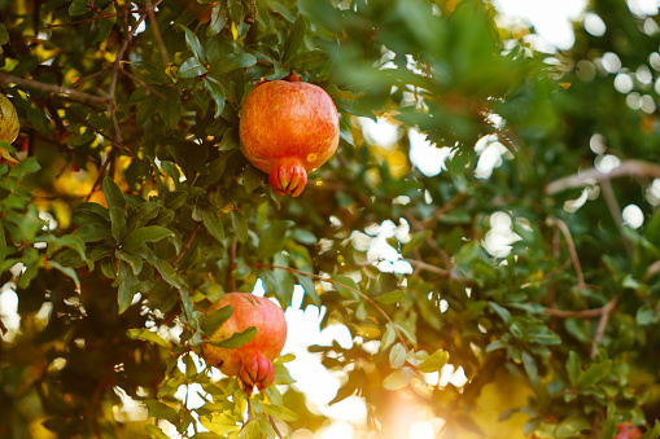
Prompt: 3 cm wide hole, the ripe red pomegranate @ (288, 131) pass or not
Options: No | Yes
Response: No

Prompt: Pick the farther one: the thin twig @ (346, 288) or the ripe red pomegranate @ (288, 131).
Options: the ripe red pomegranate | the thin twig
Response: the thin twig

